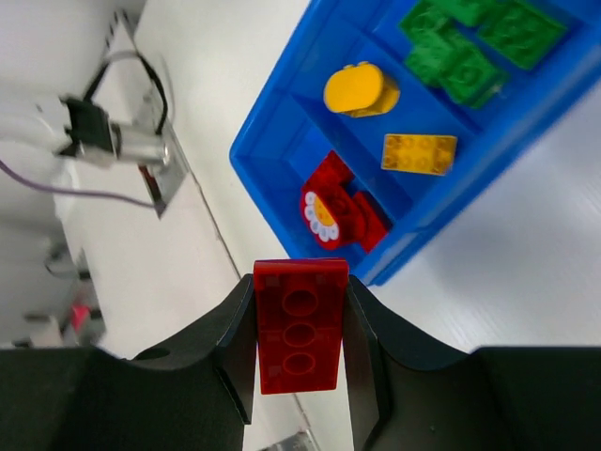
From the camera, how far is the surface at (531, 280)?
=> 28.3 cm
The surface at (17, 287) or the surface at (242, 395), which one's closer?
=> the surface at (242, 395)
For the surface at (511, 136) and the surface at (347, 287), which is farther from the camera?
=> the surface at (511, 136)
